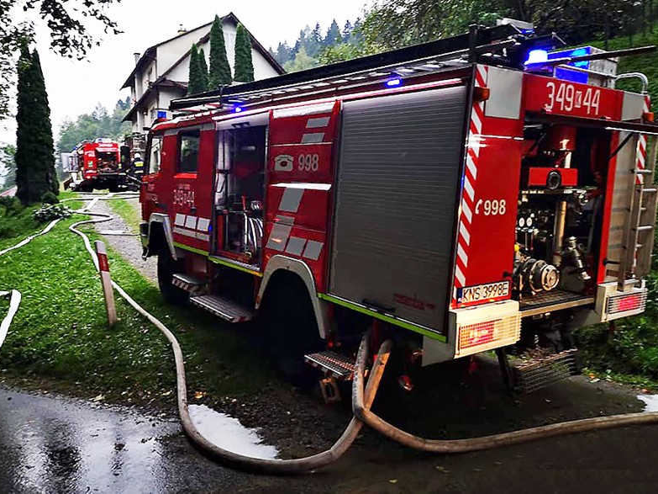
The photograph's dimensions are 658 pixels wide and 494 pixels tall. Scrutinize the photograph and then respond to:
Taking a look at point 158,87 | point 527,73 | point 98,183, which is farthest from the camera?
point 158,87

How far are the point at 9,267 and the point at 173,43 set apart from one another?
27.3m

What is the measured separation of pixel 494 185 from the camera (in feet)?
13.1

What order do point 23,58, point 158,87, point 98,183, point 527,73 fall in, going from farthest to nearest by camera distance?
point 158,87
point 98,183
point 23,58
point 527,73

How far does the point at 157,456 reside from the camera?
4.52m

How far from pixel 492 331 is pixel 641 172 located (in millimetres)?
2349

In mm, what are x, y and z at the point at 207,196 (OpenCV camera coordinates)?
(-1522, -630, 7127)

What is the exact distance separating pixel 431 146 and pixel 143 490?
3168 millimetres

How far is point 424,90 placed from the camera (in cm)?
413

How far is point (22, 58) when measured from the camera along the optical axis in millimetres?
13867

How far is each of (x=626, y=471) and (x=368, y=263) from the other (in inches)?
93.2

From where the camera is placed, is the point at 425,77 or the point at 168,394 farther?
the point at 168,394

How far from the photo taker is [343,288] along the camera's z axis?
4.87 m

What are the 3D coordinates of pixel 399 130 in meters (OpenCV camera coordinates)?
(0.53, -0.88, 4.32)

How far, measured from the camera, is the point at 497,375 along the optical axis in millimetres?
6058

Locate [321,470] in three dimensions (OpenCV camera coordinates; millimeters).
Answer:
(-56, 1643, 4211)

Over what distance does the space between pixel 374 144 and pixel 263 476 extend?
2.65m

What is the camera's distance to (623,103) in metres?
4.88

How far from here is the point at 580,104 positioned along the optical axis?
4.48 m

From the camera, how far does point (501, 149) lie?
3976 mm

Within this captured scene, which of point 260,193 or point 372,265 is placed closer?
point 372,265

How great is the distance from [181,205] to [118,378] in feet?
8.53

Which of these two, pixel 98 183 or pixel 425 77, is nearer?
pixel 425 77
